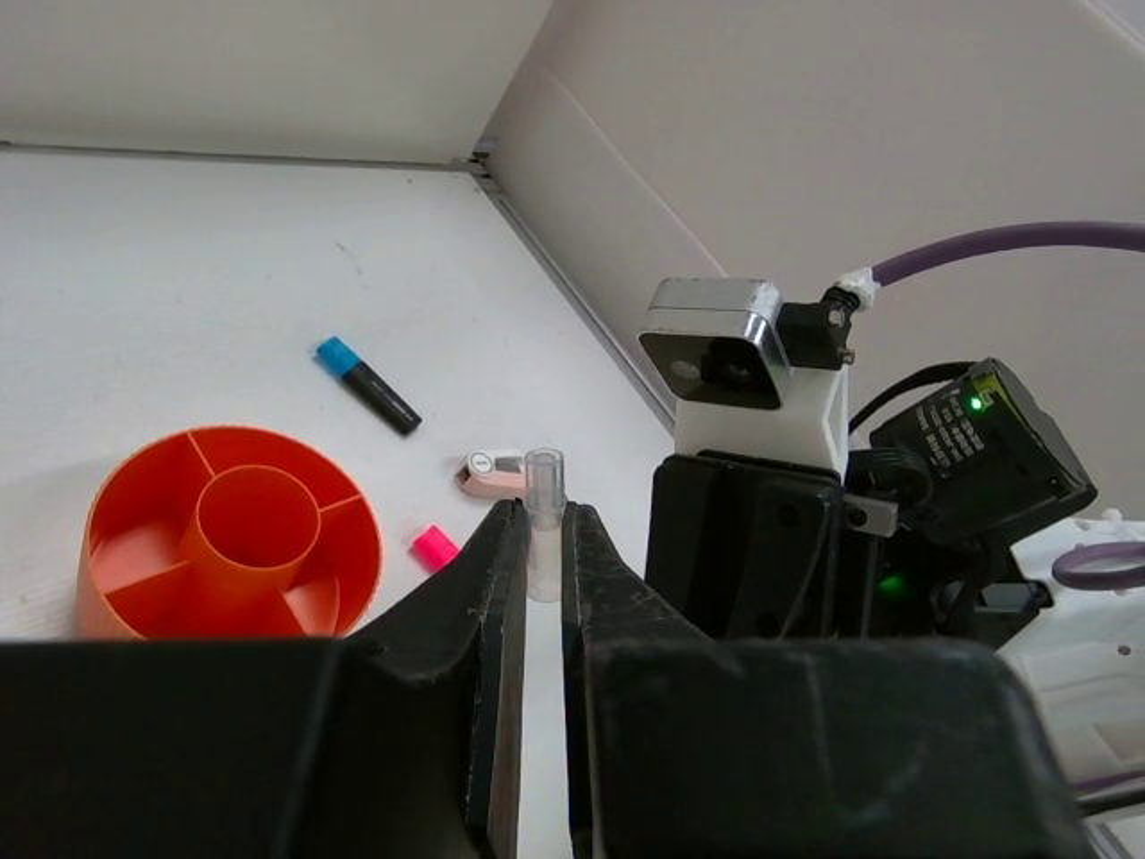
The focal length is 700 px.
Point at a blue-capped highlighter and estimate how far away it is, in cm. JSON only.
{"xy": [335, 357], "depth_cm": 58.9}
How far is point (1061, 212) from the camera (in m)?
0.609
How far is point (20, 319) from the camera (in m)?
0.471
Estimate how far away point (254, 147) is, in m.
0.709
